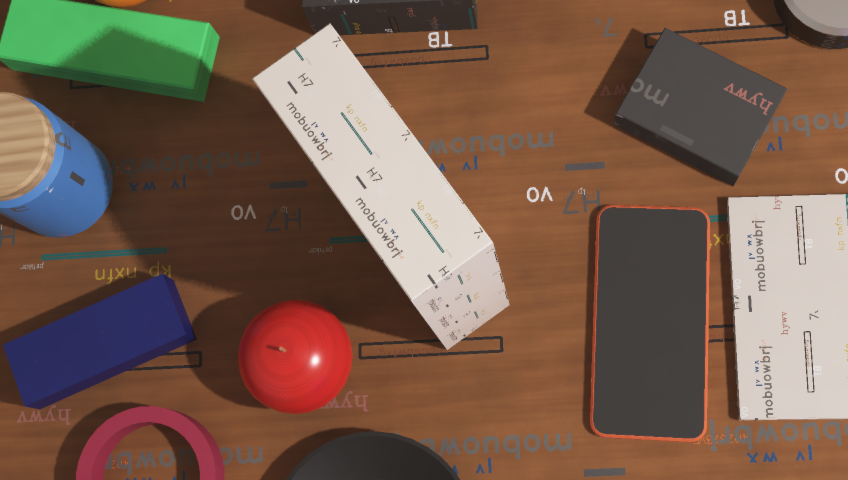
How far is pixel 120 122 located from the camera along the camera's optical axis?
0.957 m

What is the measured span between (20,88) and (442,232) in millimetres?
435

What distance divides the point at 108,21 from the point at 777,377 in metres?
0.533

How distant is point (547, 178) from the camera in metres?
0.915

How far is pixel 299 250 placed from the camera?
0.923 m

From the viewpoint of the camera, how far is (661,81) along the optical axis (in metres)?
0.890

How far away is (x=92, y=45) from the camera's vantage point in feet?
3.075

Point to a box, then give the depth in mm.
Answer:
(699, 106), 884 mm

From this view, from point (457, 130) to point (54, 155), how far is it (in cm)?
27.9

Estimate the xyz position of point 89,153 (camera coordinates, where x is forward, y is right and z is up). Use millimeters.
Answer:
(901, -233, 60)

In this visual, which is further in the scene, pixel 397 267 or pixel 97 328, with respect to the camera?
pixel 97 328

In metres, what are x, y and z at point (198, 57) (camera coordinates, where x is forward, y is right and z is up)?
(0.927, -0.161, 0.131)

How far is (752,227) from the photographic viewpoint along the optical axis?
88.3 cm

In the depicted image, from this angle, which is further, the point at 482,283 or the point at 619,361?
the point at 619,361

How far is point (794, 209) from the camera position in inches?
34.76

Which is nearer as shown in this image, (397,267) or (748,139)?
(397,267)

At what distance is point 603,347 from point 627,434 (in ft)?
0.198

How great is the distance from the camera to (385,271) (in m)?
0.914

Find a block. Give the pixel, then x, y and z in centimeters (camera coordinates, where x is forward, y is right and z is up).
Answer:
(110,47), at (93.5, -22.6, 13.9)
